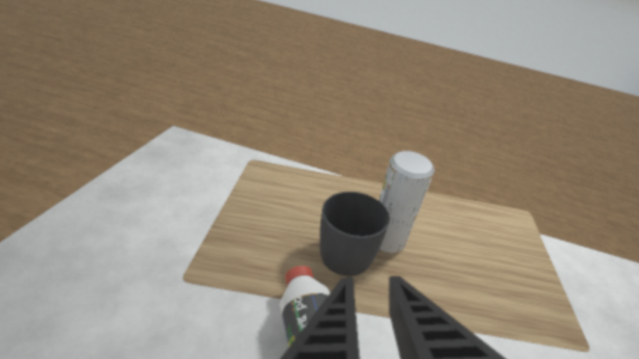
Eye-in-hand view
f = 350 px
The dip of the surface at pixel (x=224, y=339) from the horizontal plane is 0 degrees.
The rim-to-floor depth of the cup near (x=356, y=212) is 0.07m.
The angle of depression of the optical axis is 37 degrees.
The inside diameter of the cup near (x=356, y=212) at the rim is 0.08m.
